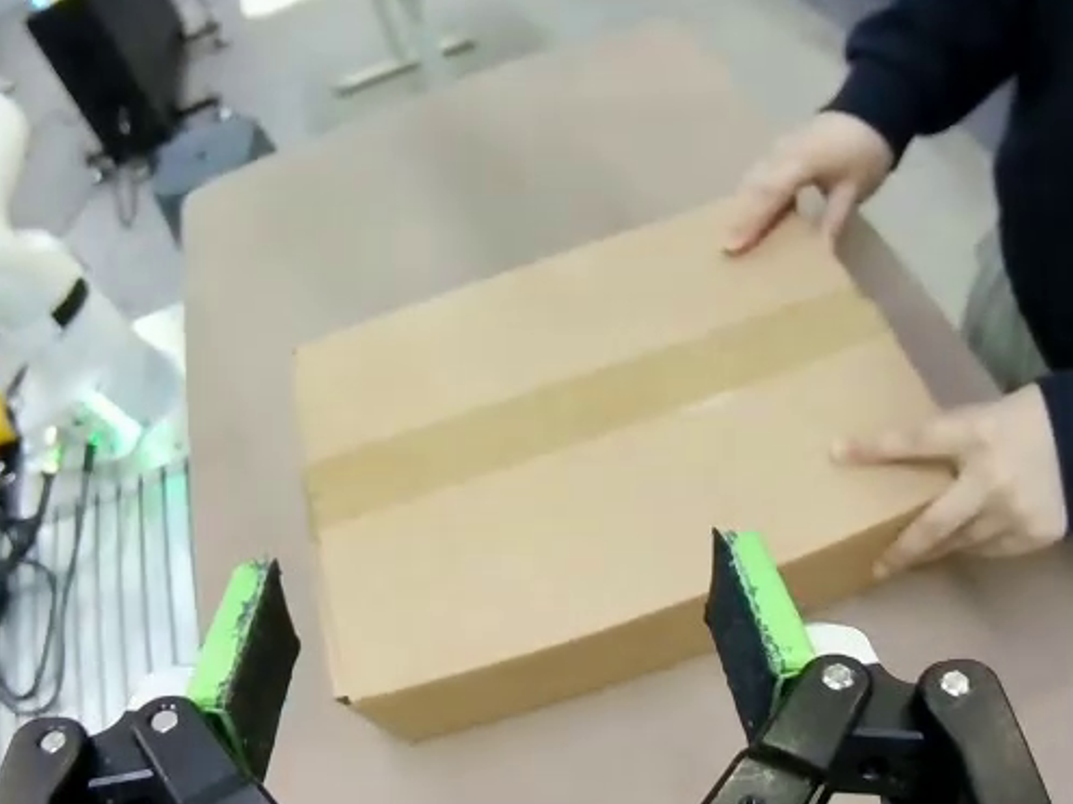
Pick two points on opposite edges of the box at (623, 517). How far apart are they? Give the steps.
True size ≈ 25.7 cm
Edge pixels: (539, 264), (672, 664)
Apparent size = sqrt((672 - 539)^2 + (664 - 264)^2) = 422 px
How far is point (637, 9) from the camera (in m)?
2.43
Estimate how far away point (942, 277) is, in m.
1.52
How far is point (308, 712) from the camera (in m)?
0.47
